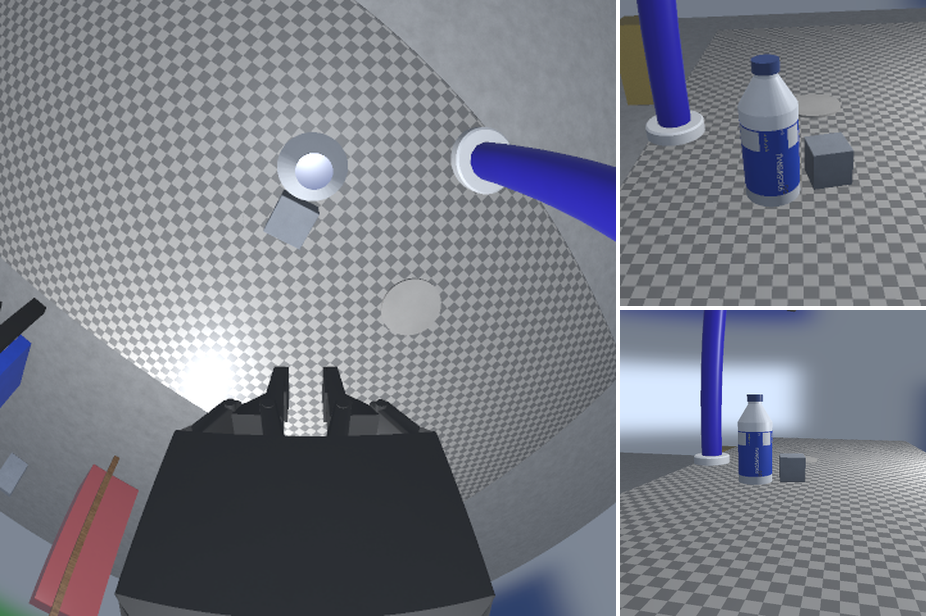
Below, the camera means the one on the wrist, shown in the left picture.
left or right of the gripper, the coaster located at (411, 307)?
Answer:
Right, judging by the image.
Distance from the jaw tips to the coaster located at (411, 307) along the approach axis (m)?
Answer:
0.325 m from the fingertips.
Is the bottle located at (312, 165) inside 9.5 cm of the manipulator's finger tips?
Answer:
nope
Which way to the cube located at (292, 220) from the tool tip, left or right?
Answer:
Left!
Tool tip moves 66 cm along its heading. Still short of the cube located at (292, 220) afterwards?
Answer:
nope
